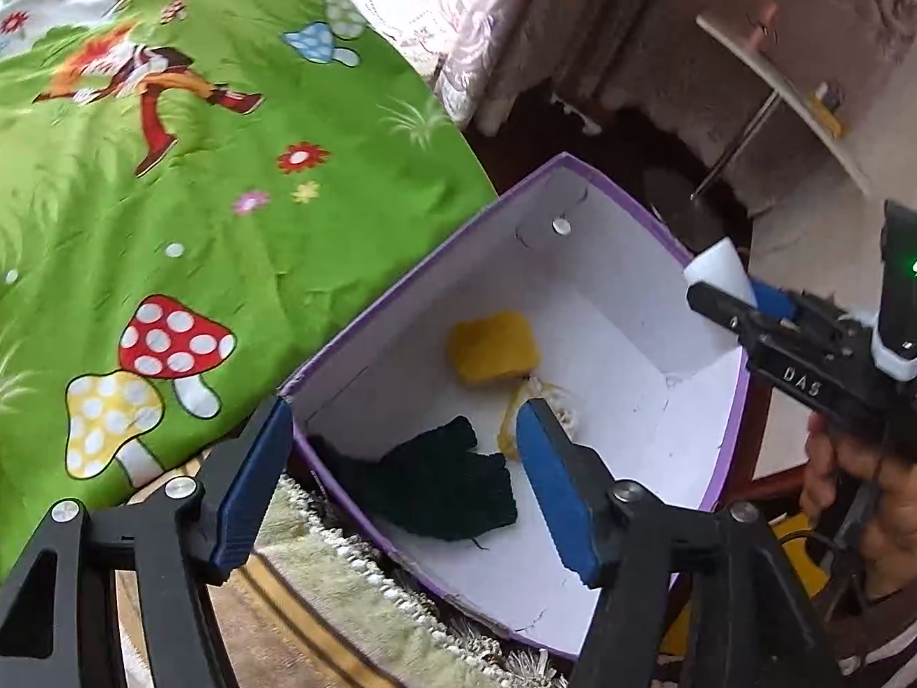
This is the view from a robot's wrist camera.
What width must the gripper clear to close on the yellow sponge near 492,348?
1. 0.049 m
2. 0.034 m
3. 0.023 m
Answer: 1
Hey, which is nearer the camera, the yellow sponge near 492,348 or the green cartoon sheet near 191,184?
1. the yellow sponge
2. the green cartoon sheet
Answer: 2
